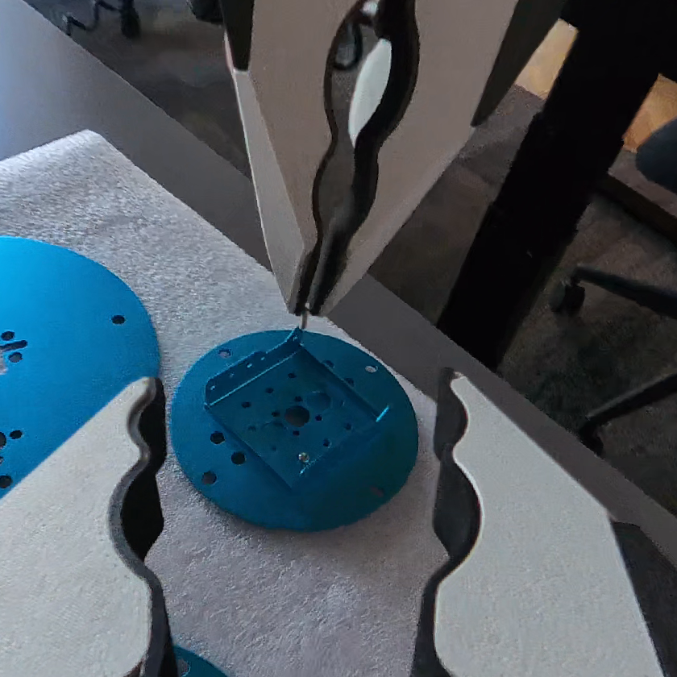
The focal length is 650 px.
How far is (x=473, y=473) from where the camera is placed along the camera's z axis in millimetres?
100

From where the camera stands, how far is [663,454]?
118.1cm

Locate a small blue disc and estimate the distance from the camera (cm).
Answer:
(226,467), 19.2 cm

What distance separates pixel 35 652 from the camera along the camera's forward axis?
0.220ft

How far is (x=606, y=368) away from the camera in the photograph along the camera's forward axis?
131.0 cm

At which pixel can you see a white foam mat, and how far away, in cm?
(309, 627), 16.5 cm

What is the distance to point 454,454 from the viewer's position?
0.10 m

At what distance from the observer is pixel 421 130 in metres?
0.17

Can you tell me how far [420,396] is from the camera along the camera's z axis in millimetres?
230

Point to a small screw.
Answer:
(299, 330)

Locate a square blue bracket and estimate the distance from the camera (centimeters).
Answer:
(292, 417), 21.0 centimeters
